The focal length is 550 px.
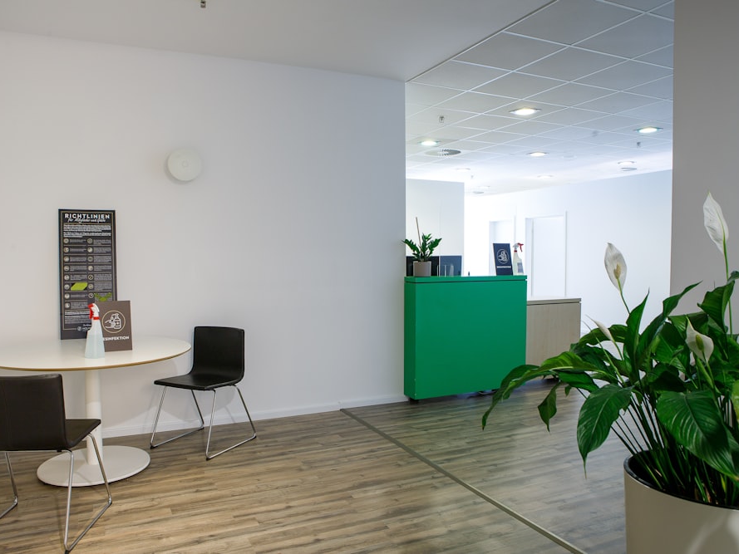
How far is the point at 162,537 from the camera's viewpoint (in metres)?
2.54

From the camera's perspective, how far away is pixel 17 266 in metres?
3.70

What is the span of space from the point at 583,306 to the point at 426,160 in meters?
4.30

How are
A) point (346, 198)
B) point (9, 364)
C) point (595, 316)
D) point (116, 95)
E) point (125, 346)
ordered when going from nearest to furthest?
point (9, 364), point (125, 346), point (116, 95), point (346, 198), point (595, 316)

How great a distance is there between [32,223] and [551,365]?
3543 millimetres

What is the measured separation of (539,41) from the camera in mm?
4014

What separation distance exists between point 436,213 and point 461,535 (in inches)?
268

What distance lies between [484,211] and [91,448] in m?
11.1

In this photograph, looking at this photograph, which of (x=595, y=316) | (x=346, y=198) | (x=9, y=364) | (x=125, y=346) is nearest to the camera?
(x=9, y=364)

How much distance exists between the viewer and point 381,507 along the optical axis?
9.46 feet

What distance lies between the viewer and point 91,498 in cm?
295

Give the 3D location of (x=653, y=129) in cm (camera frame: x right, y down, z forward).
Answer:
(339, -175, 670)

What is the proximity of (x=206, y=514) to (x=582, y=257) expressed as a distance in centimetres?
906

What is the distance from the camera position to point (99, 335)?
306 centimetres

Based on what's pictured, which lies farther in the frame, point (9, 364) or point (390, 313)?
point (390, 313)

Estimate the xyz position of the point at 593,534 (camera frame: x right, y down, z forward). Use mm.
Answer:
(1040, 1195, 2597)

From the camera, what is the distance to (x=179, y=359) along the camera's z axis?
4.16 meters

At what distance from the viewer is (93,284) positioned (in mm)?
3857

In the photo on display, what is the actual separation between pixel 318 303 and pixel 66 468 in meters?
2.14

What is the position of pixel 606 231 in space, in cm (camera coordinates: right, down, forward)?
(416, -80, 984)

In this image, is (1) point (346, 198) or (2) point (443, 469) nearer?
(2) point (443, 469)

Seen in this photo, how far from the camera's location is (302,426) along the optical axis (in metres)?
4.23

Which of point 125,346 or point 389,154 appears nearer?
point 125,346
